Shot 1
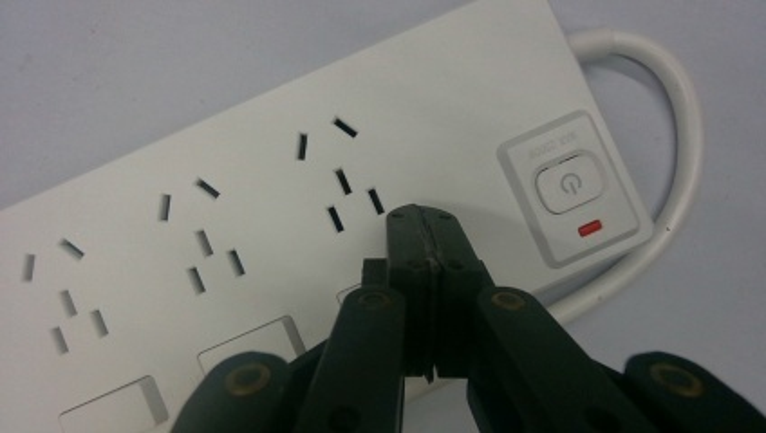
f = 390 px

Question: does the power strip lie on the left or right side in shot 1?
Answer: left

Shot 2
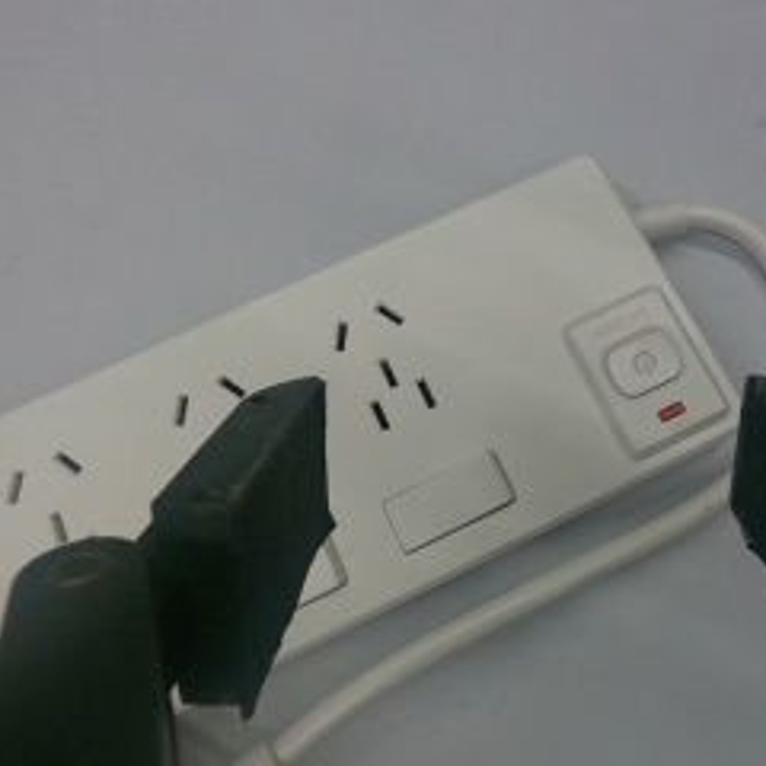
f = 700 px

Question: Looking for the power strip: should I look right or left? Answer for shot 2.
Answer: right

